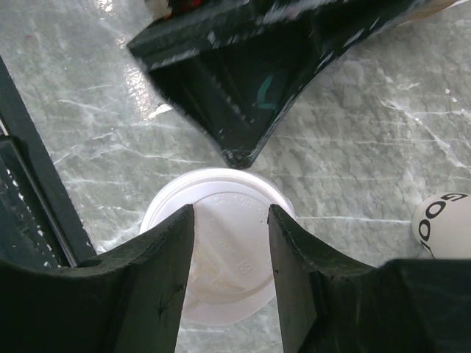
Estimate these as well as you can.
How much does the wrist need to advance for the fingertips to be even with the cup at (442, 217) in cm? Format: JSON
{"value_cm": 4.7}
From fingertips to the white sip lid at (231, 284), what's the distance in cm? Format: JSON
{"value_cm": 4.1}
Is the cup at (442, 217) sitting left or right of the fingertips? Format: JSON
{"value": "right"}
